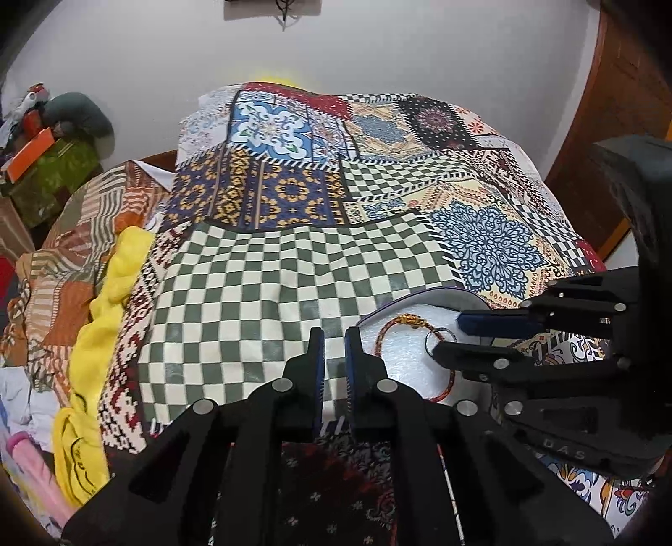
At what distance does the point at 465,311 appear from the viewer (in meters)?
0.164

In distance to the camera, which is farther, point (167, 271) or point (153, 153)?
point (153, 153)

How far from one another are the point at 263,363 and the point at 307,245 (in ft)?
0.379

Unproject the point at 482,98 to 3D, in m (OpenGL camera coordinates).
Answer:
(0.850, 1.002, -1.074)

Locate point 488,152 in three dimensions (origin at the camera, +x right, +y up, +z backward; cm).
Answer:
(34.7, 27.0, -47.1)

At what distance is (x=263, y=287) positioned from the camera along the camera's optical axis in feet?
0.611

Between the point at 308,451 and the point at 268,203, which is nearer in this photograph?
the point at 308,451

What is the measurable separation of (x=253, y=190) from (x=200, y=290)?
0.150 m

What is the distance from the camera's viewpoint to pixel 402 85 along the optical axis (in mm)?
1027

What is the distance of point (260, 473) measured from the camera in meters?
0.044

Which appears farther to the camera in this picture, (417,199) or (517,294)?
(417,199)

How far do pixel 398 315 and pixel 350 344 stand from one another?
64 mm

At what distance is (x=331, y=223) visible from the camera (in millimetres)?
279

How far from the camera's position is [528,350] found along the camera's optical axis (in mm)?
155

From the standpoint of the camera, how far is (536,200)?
15.77 inches

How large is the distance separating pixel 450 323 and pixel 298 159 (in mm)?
289

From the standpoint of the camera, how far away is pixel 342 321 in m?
0.185
